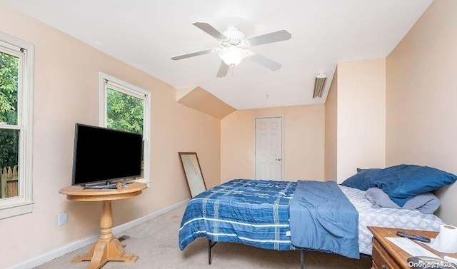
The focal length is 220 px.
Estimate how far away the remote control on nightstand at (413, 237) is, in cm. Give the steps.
Edge pixels: (396, 232), (430, 241)
True span ≈ 20.8 cm
Span in the image = sqrt((430 - 396)^2 + (241 - 232)^2) = 35 px
Distance = focal length * true span / span in the image = 220 * 20.8 / 35 = 130.7 cm
